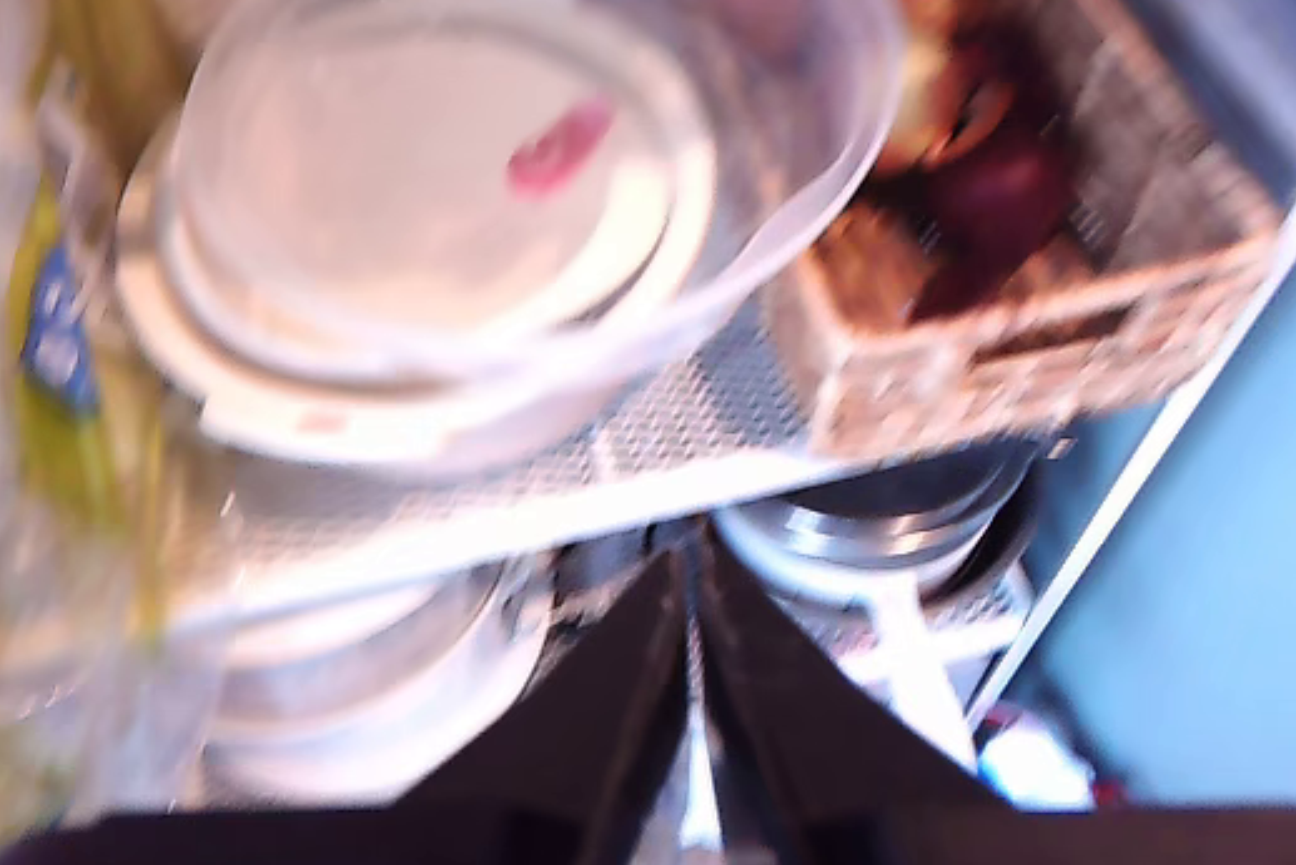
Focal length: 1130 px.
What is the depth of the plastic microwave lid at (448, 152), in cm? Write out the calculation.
Physical size ≈ 20.2 cm
Edge pixels: (173, 158), (662, 149)
Size in the image = sqrt((662 - 173)^2 + (158 - 149)^2) = 489 px
Depth = focal length * physical size / size in the image = 1130 * 20.2 / 489 = 46.7 cm
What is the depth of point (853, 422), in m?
0.49
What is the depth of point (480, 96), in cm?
50.8
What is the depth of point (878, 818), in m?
0.06
